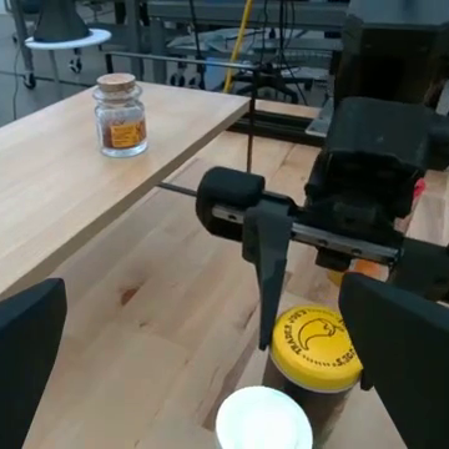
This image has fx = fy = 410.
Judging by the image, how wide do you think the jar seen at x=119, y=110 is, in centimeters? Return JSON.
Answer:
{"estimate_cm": 3.8}
